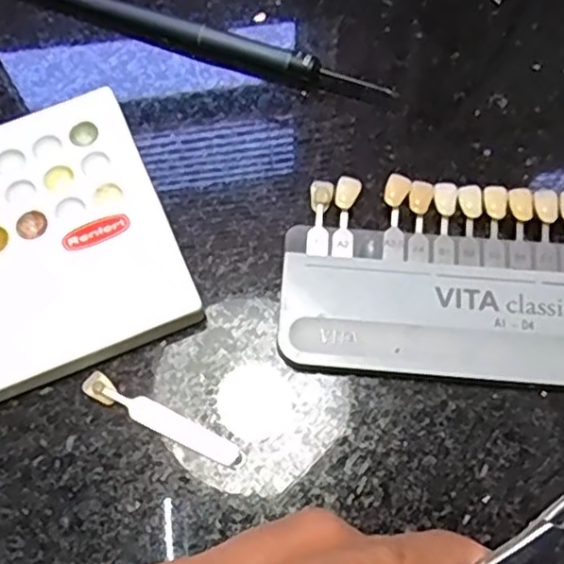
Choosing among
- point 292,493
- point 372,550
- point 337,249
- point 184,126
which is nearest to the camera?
point 372,550

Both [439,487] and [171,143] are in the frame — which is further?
[171,143]

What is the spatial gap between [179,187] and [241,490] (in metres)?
0.109

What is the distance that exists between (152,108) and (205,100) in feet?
0.066

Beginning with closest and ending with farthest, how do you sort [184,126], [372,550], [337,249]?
1. [372,550]
2. [337,249]
3. [184,126]

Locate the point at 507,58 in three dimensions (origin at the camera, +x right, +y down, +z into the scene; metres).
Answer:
(0.086, -0.085, 0.265)

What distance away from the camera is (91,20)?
0.275m

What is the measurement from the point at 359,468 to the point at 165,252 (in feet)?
0.306

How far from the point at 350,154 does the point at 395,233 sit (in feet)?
0.121

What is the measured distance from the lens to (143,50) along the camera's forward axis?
27.2cm

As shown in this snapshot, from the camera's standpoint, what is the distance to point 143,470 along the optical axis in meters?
0.210

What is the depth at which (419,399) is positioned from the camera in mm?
218

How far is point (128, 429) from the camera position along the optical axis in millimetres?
214

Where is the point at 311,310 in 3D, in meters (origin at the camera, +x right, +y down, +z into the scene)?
(0.009, 0.009, 0.222)

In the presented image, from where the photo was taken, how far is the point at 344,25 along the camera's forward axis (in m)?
0.274

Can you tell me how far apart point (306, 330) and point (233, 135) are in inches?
3.25

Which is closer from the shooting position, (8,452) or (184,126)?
(8,452)

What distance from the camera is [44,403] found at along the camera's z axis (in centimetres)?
21.7

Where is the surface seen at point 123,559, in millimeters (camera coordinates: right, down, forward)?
(-48, 83, 200)

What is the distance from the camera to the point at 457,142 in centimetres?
25.3

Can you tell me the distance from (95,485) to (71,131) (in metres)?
0.123

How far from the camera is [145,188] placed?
235 millimetres
